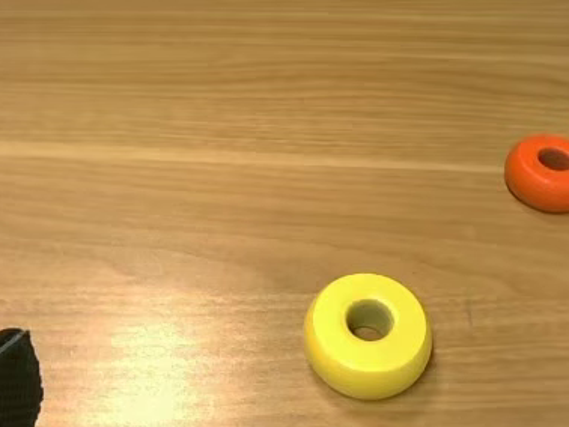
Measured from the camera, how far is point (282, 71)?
0.368 meters

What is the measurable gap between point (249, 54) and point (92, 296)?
0.197 m

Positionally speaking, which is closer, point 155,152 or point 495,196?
point 495,196

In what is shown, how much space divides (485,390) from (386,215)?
3.67 inches

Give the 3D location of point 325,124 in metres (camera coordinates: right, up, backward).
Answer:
(0.024, 0.051, -0.332)

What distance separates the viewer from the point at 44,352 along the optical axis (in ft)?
0.779

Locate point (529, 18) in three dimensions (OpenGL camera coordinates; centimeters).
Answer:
(18.1, 14.4, -41.6)

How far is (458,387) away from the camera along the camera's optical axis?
0.227 m

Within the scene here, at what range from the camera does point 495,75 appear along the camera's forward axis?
14.40 inches

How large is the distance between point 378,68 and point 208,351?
8.57 inches

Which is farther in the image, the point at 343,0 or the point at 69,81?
the point at 343,0

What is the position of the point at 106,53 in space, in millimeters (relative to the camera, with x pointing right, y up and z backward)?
(-116, 105, -382)

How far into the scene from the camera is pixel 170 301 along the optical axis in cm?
25.3

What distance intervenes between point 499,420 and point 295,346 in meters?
0.080

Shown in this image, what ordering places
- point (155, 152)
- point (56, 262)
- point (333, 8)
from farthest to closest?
point (333, 8) → point (155, 152) → point (56, 262)

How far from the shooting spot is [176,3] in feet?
1.399

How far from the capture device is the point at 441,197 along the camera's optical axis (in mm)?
293

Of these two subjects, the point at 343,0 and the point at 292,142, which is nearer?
the point at 292,142

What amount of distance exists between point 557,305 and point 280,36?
24.8 cm

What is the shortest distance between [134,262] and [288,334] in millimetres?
77

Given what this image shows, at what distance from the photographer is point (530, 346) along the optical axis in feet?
0.780

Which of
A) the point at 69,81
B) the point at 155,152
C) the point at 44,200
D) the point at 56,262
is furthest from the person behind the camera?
the point at 69,81

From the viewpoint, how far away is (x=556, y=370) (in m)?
0.230
